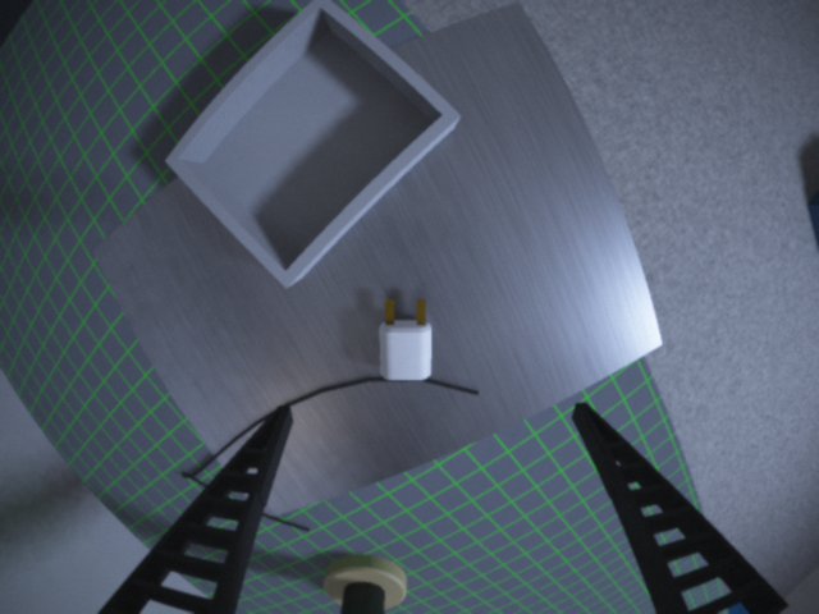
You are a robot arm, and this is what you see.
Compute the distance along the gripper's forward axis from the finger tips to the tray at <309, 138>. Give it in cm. ~18.7 centimetres
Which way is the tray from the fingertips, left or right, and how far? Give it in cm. left: 7.8 centimetres
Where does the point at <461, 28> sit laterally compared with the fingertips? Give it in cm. right: 3.1 centimetres
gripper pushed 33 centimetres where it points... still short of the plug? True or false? false
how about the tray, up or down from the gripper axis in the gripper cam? up
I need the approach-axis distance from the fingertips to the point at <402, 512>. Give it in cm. ~12.8 centimetres
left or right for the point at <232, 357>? left
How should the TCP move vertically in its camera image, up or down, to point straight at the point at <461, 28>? up
